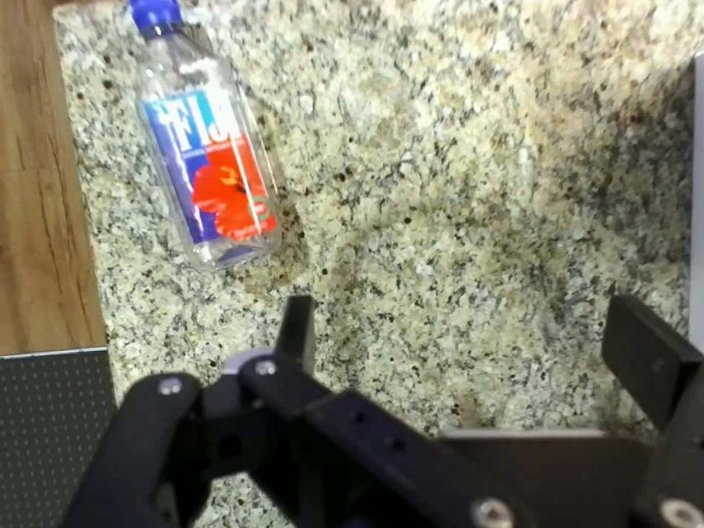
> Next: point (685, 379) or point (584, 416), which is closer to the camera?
point (685, 379)
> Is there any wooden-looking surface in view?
Yes, there is a brown wood-look surface along the left edge.
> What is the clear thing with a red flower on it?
It's a plastic FIJI water bottle.
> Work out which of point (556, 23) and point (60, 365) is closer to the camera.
point (556, 23)
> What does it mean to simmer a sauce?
To cook it gently just below boiling.
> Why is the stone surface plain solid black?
It isn't plain black; the stone is speckled with beige, grey and dark flecks.
